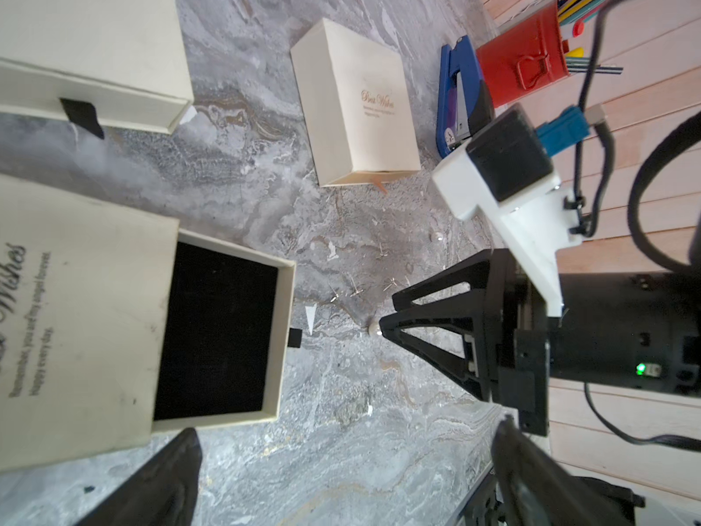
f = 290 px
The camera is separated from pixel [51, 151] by 11.6 centimetres.
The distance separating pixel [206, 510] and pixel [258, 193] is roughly 15.9 centimetres.
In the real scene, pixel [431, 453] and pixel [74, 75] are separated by 34.8 centimetres, point to point.
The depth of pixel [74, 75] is 9.7 centimetres.
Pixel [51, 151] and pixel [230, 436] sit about 14.4 centimetres from each other.
